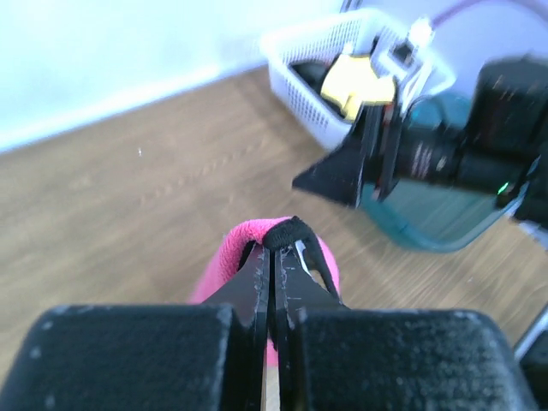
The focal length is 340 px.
Q: Let me know the depth of point (449, 18). Use m.
A: 0.648 meters
Q: Say the depth of point (259, 273). Use m.
A: 0.101 meters
Q: How far back from the lens is point (211, 40) in m?
A: 0.636 meters
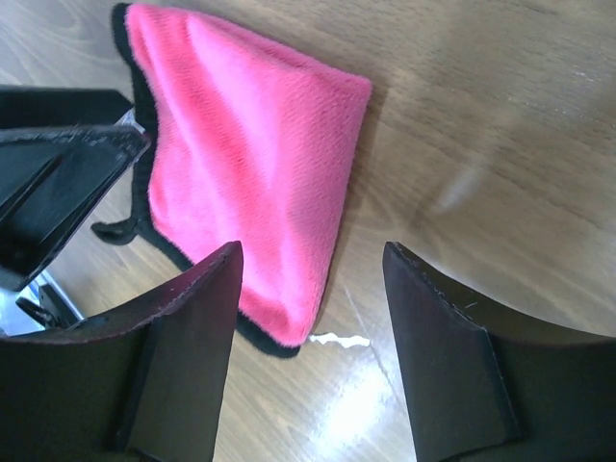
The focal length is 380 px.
Q: Let me know the depth of point (493, 167). Use m.
A: 0.131 meters
Q: Say the depth of point (473, 273). Use m.
A: 0.141 meters
Q: How far back from the lens is point (97, 169) in m?
A: 0.172 meters
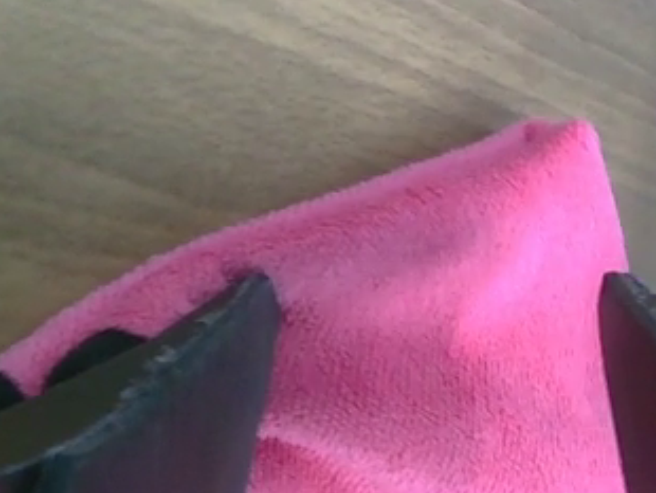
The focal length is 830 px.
Q: Let me know the depth of point (202, 354). Use m.
A: 0.112 meters
Q: Say the depth of point (138, 64). Use m.
A: 0.148 meters
Q: How far back from the lens is point (125, 113) in m?
A: 0.147 meters
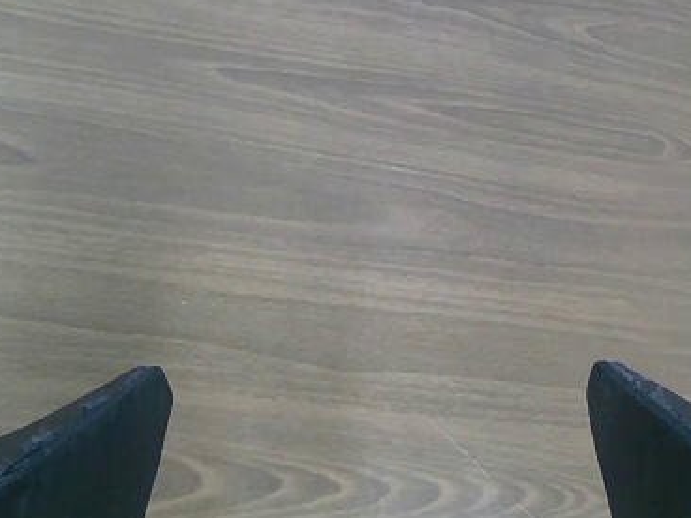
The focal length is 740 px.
Q: Let me know the depth of point (226, 381). Use m.
A: 0.346 meters
Q: Say the depth of point (624, 79). Use m.
A: 0.464 meters
Q: How far back from the lens is point (541, 265) in m?
A: 0.404 meters
